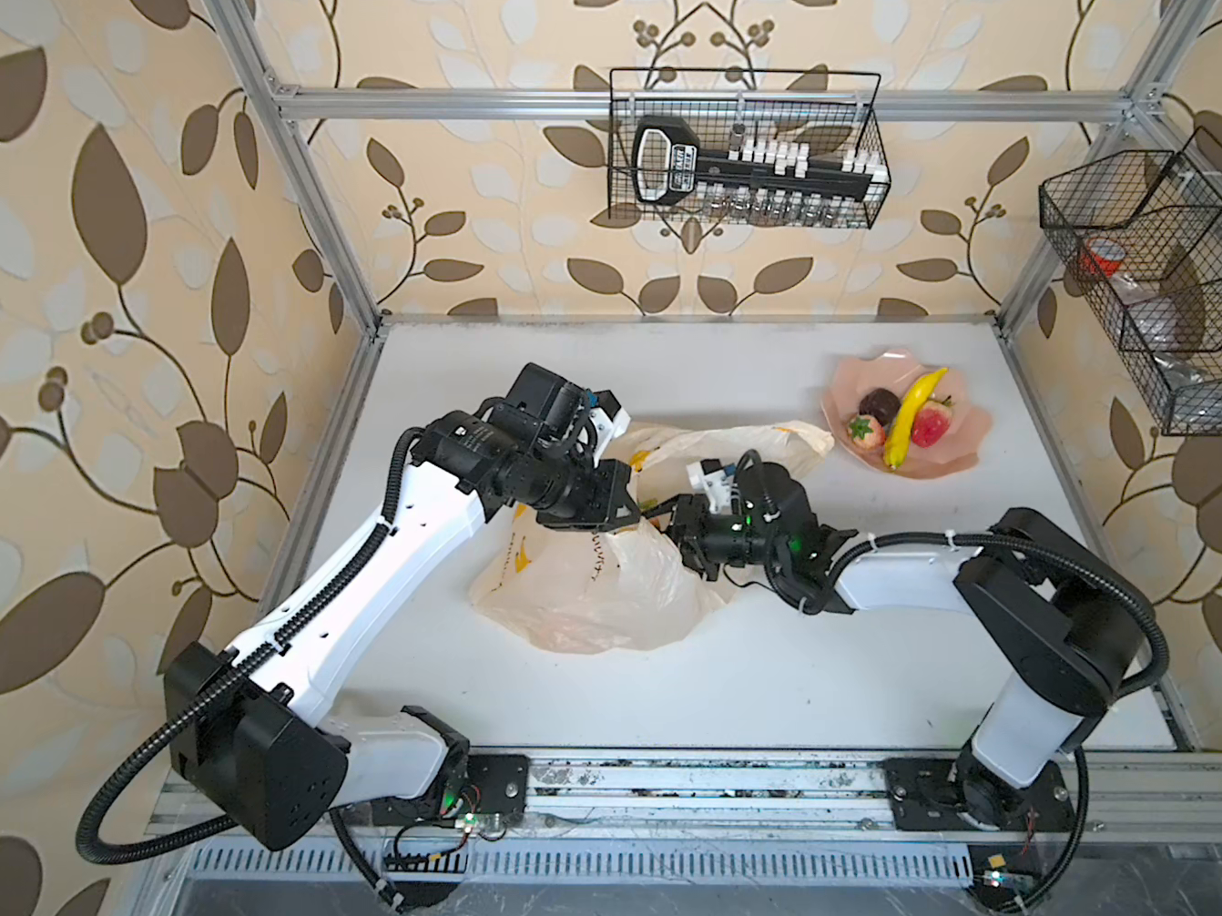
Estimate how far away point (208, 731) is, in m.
0.438
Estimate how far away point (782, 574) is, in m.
0.709
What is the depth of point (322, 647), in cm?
42.2
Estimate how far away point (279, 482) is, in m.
0.984
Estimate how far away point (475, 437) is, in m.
0.531
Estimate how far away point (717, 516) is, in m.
0.806
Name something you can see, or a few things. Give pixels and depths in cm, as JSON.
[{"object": "pink wavy fruit plate", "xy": [847, 381], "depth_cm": 109.4}]
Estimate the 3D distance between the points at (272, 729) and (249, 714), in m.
0.018
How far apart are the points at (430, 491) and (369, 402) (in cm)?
69.8
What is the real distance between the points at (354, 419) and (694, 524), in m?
0.653
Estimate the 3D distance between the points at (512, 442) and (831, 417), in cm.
65.3
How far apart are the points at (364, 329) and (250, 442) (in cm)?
38.3
